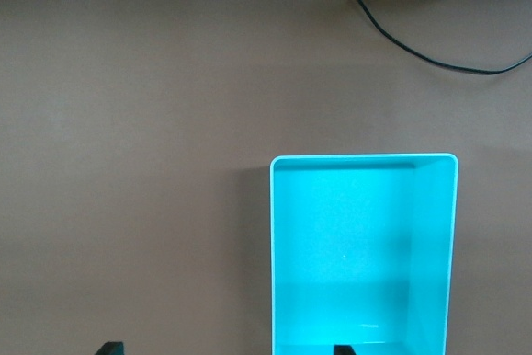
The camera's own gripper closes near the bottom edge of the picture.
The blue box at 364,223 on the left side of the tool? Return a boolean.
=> false
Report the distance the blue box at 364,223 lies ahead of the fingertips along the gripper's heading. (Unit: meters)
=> 0.401
